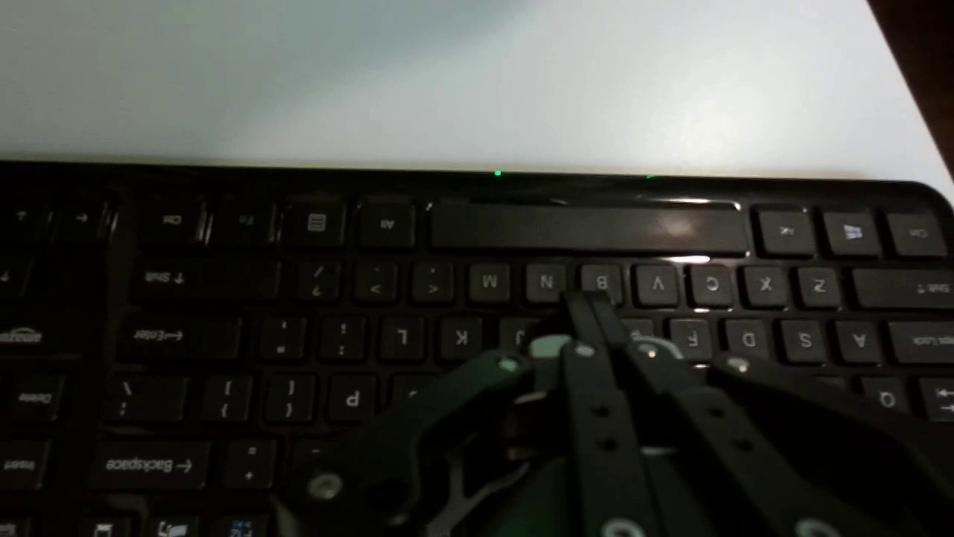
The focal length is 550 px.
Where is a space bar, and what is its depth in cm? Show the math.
Pixel: (690, 230)
Endpoints: (431, 226), (745, 231)
Size in the image = √((745 - 431)² + (231 - 226)²) = 314 px
True size ≈ 11.0 cm
Distance = focal length × true size / size in the image = 550 × 11.0 / 314 = 19.3 cm
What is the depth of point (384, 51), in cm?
22.7
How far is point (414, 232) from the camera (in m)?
0.189
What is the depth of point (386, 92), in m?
0.222
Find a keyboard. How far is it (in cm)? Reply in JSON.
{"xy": [240, 303], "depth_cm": 18.0}
